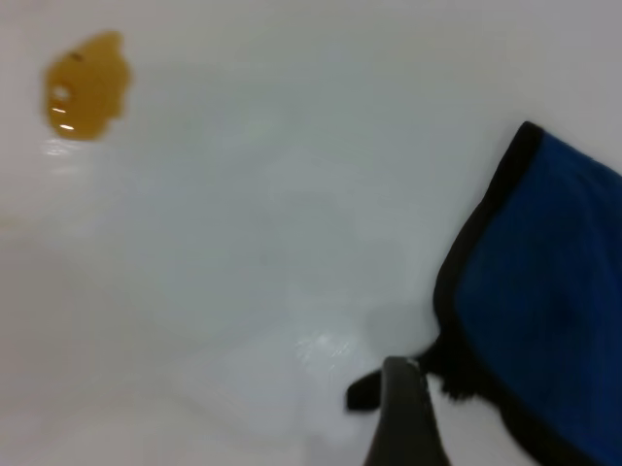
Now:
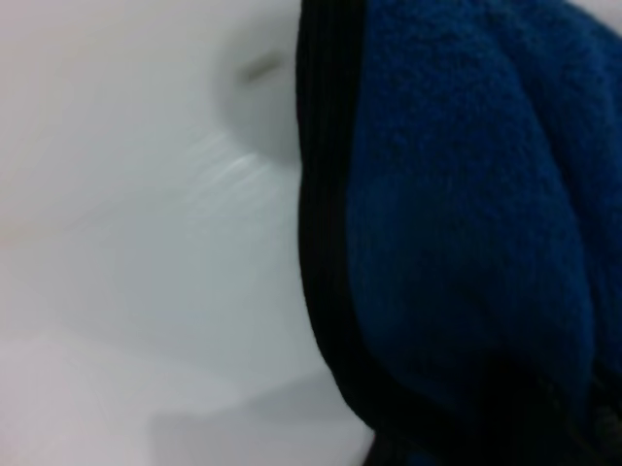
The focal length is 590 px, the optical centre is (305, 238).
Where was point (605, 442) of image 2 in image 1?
on the gripper
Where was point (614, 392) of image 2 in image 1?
on the gripper
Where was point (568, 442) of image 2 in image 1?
on the gripper
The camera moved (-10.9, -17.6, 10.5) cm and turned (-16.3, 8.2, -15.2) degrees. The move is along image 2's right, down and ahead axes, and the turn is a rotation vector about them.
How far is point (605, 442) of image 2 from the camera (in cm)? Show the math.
Same point in image 1: it moves with the camera, so can't triangulate
Depth ≈ 10.8 cm
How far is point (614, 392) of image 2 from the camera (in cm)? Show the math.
Same point in image 1: it moves with the camera, so can't triangulate
Depth ≈ 10.8 cm
